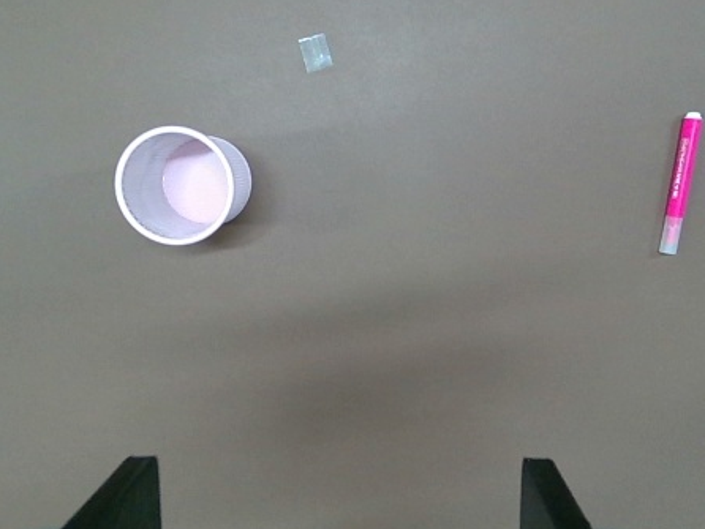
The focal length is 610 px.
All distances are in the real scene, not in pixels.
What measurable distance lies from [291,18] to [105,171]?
0.713ft

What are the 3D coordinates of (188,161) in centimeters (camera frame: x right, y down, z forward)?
(-14.5, -9.2, 54.8)

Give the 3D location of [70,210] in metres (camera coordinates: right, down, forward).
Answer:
(-0.257, -0.049, 0.568)

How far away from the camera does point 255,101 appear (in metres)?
0.55

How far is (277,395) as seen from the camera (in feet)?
1.95

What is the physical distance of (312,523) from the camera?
24.36 inches

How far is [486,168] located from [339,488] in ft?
1.12

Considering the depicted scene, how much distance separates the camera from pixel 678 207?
21.56 inches

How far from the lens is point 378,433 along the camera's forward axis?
1.968 ft

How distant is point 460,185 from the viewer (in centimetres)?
55.5

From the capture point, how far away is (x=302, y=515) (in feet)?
2.03

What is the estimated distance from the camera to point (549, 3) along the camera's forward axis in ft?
1.72

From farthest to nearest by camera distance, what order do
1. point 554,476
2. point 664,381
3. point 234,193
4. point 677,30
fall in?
point 664,381 → point 677,30 → point 234,193 → point 554,476

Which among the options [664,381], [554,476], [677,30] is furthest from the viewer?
[664,381]

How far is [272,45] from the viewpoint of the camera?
536 mm

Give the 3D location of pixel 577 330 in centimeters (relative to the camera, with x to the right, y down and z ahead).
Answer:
(21.5, 6.3, 57.7)

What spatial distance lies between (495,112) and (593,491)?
386mm

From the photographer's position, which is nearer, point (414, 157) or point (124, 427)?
point (414, 157)

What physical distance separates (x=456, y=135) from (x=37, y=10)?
0.38 meters

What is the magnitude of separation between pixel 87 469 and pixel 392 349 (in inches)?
12.61

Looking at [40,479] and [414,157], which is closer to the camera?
[414,157]

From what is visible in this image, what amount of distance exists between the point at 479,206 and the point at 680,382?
0.27 m
